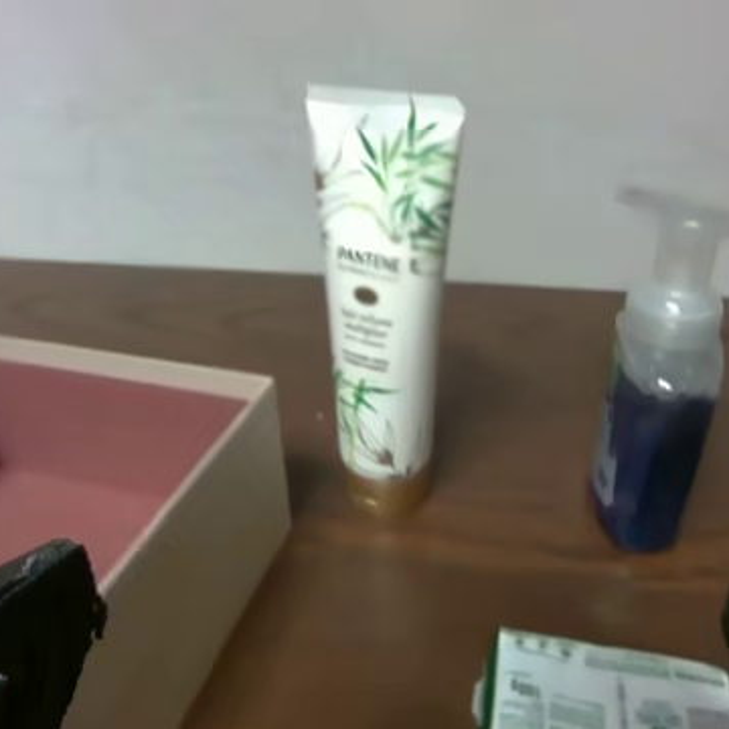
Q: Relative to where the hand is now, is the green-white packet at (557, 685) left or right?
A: right
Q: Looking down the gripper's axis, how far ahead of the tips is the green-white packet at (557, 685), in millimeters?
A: around 96 millimeters
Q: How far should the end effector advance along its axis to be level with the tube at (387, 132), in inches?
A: around 8.4 inches
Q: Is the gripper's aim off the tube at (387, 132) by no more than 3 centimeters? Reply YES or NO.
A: NO
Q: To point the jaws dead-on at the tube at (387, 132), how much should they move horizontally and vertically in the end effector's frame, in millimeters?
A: 7 millimeters left, 45 millimeters up
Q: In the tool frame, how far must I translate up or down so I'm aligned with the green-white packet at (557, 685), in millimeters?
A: 135 millimeters down
